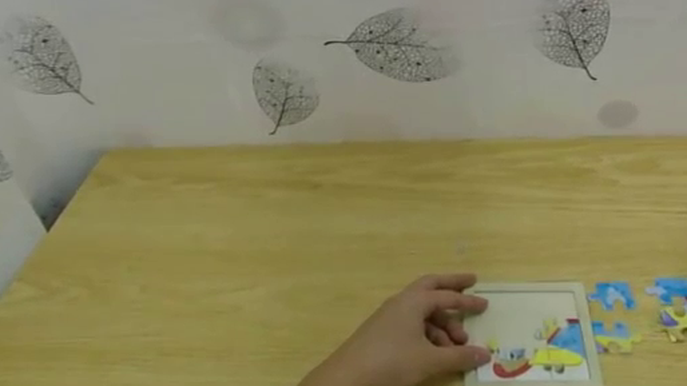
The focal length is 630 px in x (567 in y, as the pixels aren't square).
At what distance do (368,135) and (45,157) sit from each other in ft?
1.23

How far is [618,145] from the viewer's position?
0.70 meters

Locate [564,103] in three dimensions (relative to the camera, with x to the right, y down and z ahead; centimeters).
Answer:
(24.8, -10.9, 68.1)

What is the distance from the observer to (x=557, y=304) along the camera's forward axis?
1.857 ft

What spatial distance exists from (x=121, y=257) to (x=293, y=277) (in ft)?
0.61

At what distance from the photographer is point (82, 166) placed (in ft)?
2.65

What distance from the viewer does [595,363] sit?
0.52 m

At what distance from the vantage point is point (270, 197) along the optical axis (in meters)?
0.72

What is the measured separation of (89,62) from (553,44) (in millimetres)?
514

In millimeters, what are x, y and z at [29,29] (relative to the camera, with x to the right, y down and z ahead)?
(-334, -197, 699)

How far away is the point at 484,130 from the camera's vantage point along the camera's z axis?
0.72 metres

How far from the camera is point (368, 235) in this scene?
662mm

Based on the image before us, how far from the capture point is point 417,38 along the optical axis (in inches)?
25.40

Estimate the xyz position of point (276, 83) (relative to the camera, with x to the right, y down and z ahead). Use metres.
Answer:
(-0.076, -0.138, 0.719)

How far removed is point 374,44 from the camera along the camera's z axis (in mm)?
661

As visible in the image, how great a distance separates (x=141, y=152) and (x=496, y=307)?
1.571 feet
